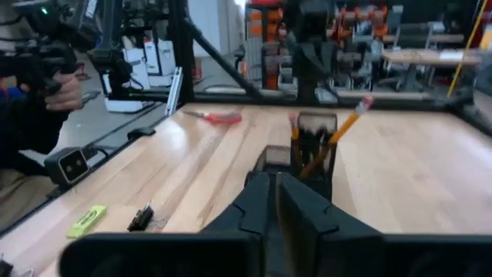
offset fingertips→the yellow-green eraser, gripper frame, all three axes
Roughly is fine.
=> left: 21 centimetres / down: 14 centimetres / forward: 17 centimetres
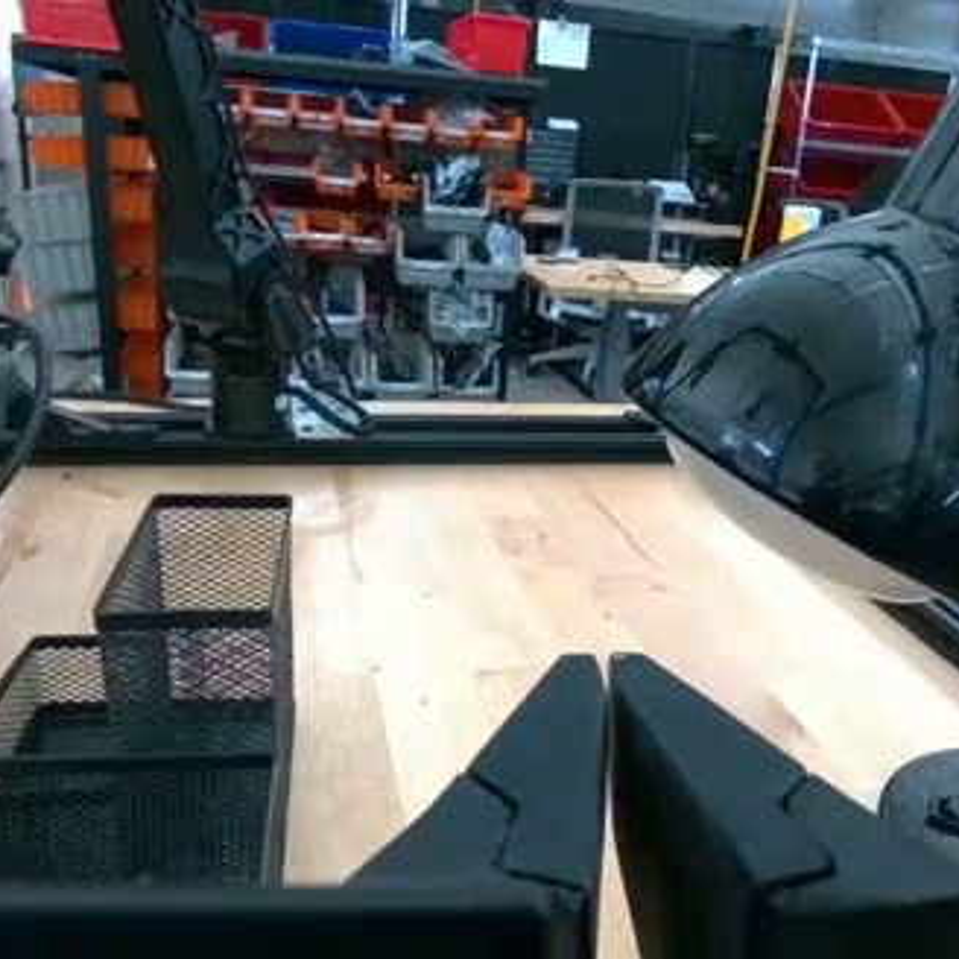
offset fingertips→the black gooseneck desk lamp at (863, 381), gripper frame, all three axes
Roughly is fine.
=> right: 7 centimetres / up: 1 centimetre / forward: 13 centimetres
